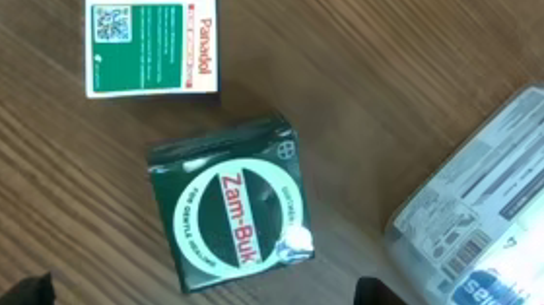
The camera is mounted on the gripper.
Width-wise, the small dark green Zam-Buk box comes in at 60 mm.
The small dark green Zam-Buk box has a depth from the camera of 257 mm.
